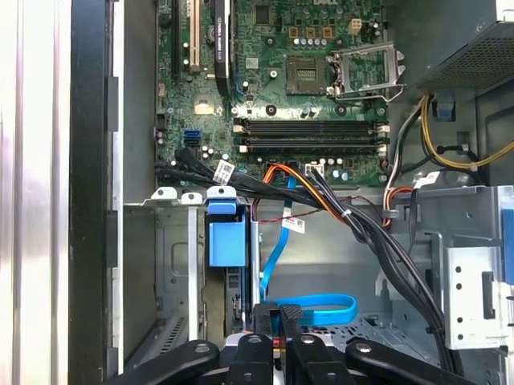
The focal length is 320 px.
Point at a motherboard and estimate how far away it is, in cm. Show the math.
Pixel: (267, 82)
Endpoints: (157, 90), (387, 93)
Apparent size = √((387 - 157)² + (93 - 90)²) = 230 px
Real size ≈ 23.8 cm
Distance from the camera = focal length × real size / apparent size = 320 × 23.8 / 230 = 33.1 cm
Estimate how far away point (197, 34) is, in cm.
32.5
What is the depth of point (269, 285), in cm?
34.7
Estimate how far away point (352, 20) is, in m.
0.331
